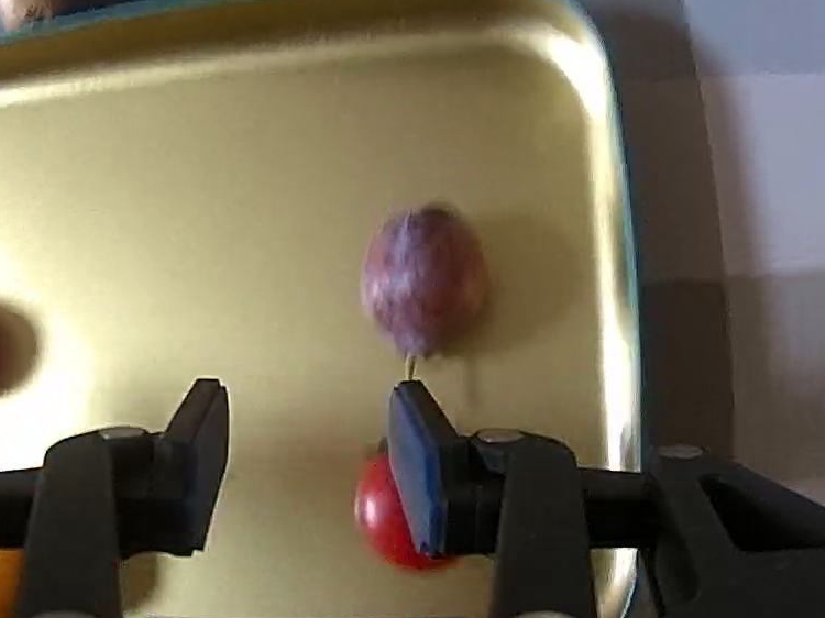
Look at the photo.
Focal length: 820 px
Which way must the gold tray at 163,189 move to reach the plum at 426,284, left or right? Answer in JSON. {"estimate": "right"}
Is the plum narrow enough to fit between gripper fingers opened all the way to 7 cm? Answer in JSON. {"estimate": true}
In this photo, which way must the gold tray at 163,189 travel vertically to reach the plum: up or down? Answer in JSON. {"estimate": "down"}
